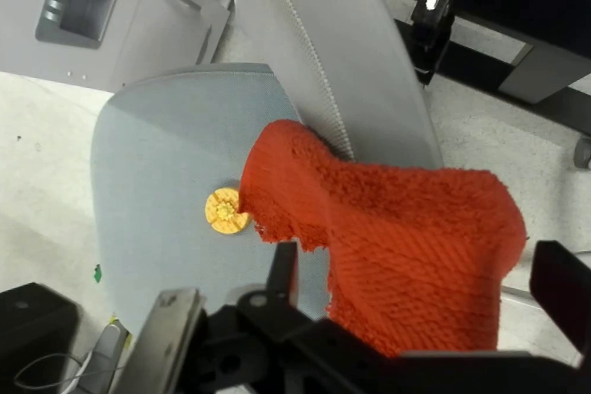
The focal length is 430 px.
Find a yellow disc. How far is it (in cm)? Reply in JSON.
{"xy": [223, 206], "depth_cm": 66.5}
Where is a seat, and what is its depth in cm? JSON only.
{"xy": [153, 159], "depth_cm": 69.8}
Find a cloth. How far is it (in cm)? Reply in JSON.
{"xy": [417, 253], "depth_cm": 16.7}
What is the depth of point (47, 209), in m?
1.332
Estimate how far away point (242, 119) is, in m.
0.655
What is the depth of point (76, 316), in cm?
134.7
